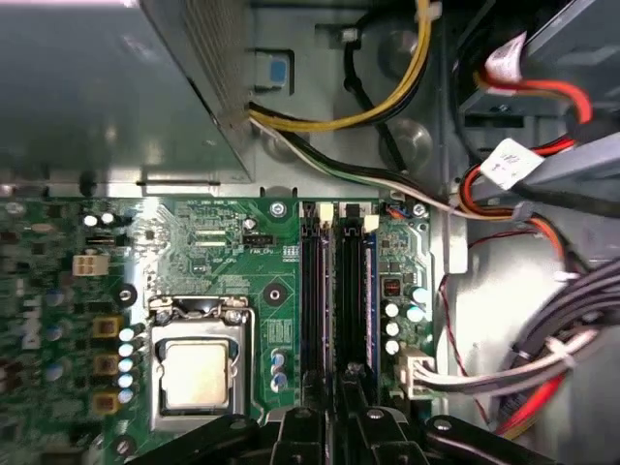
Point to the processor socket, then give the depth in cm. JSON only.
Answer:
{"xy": [197, 373], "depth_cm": 18.7}

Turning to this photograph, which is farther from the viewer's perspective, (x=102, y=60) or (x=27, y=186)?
(x=27, y=186)

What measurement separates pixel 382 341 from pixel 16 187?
201mm

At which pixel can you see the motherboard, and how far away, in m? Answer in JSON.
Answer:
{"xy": [203, 253], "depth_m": 0.195}

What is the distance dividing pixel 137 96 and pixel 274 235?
11.3 centimetres

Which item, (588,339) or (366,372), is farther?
(366,372)

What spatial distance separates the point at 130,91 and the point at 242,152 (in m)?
0.08

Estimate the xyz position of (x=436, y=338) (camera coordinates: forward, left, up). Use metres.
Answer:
(0.203, -0.068, -0.053)

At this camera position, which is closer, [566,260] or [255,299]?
[566,260]

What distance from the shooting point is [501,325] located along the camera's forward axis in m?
0.21

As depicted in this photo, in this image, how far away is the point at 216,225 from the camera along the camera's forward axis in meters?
0.20

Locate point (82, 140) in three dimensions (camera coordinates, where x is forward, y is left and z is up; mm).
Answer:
(127, 75, 32)

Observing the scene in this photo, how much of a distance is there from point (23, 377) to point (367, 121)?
208 millimetres

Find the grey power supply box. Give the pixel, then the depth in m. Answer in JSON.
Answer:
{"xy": [116, 87], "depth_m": 0.086}

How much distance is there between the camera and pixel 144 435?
19.0 cm

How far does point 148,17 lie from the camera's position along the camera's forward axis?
60 mm

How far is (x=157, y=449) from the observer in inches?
3.62

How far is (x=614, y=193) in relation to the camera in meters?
0.16

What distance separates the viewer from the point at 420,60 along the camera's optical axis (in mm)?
145

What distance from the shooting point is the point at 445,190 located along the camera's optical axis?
0.21 metres
